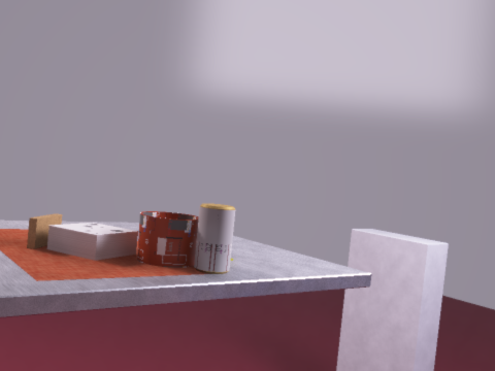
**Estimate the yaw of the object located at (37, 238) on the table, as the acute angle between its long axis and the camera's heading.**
6°

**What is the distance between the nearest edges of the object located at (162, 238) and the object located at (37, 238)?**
190 mm

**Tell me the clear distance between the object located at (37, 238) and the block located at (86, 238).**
18 mm

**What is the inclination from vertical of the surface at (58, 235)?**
0°

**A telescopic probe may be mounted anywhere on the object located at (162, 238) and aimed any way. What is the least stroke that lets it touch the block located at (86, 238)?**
20 mm

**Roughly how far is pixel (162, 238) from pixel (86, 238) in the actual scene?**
143 mm

